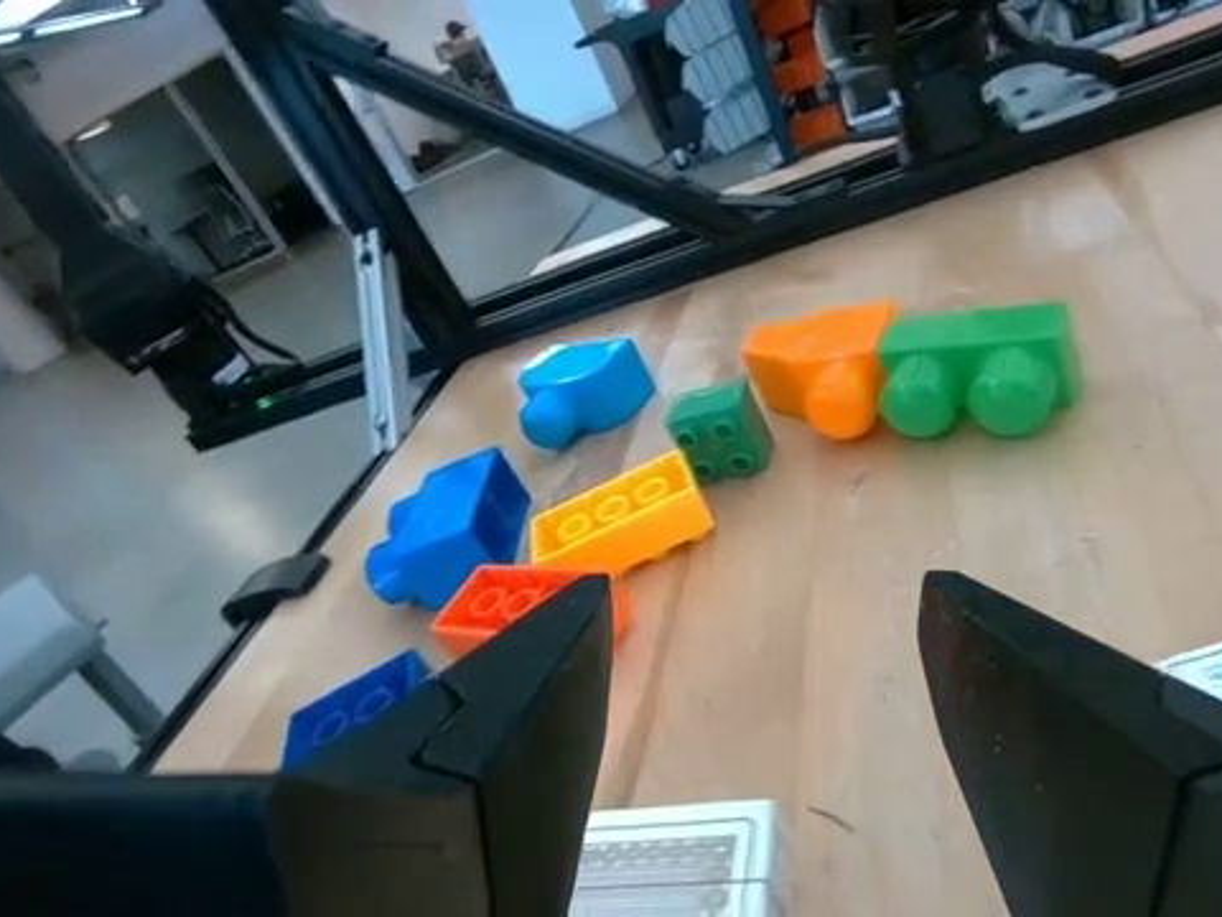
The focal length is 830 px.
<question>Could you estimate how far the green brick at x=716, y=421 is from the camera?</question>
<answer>312 mm</answer>
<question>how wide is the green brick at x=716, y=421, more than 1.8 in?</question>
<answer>no</answer>
